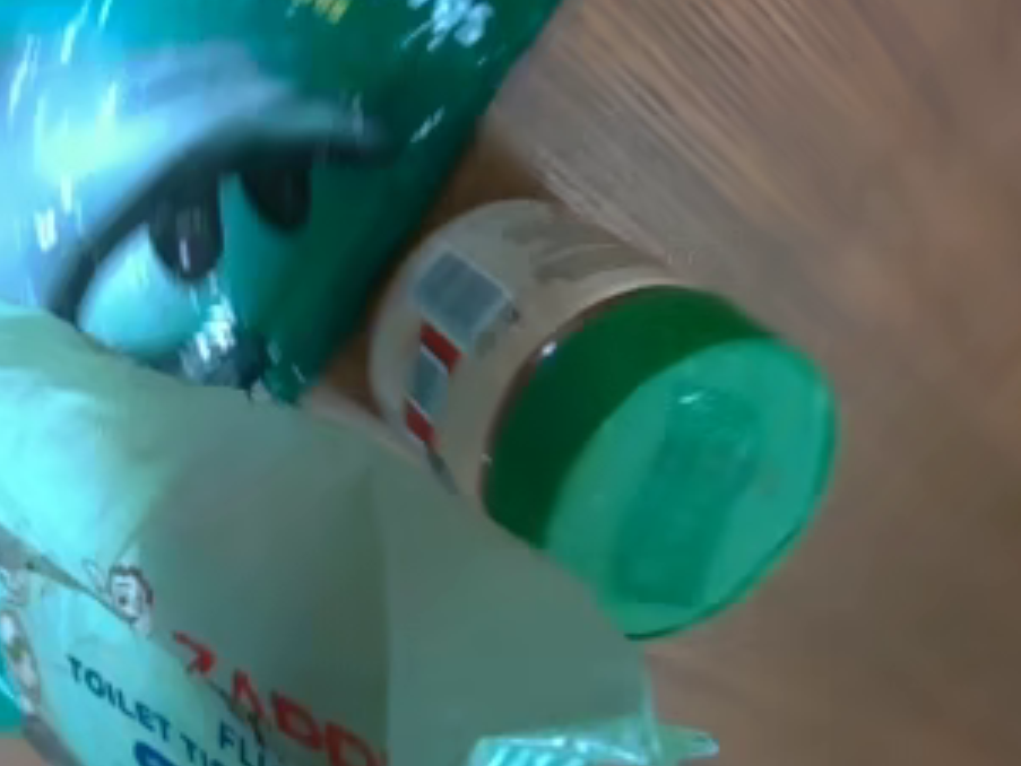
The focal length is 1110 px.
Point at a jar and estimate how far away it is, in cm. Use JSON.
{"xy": [605, 405], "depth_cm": 18.8}
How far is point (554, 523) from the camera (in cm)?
19.5
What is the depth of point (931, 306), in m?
0.33
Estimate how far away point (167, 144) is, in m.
0.20
